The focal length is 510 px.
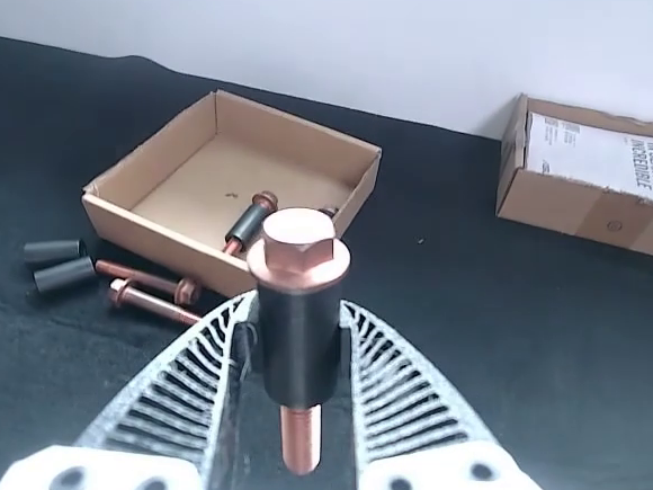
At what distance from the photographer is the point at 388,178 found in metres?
0.449

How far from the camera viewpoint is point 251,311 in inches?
4.81

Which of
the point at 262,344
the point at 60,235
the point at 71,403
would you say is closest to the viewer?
the point at 262,344

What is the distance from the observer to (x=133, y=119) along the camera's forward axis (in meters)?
0.471

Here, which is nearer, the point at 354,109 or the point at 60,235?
the point at 60,235

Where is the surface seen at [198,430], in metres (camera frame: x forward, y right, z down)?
(0.089, -0.022, 0.032)

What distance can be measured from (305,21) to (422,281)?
0.261 m

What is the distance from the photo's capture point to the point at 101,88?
0.502 meters

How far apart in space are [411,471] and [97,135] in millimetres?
450

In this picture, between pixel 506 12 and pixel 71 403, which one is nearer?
pixel 71 403

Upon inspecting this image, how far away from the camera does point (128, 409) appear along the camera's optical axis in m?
0.091

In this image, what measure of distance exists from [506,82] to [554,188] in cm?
12.7

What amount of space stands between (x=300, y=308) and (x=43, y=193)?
0.362m

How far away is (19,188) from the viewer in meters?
0.396

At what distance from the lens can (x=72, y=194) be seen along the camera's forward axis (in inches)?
15.61

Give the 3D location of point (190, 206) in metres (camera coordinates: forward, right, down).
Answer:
(0.393, -0.105, -0.030)

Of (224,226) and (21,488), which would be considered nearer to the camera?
(21,488)

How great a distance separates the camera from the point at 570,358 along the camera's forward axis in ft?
1.099

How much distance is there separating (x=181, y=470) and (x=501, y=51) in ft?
1.476

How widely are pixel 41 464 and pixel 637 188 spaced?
437 millimetres

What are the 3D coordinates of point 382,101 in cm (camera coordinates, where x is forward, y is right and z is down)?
(50.0, 5.5, -14.0)

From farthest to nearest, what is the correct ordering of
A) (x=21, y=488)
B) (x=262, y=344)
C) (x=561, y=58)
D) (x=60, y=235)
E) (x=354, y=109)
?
(x=354, y=109) > (x=561, y=58) > (x=60, y=235) > (x=262, y=344) > (x=21, y=488)

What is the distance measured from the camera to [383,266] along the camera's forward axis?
0.378m
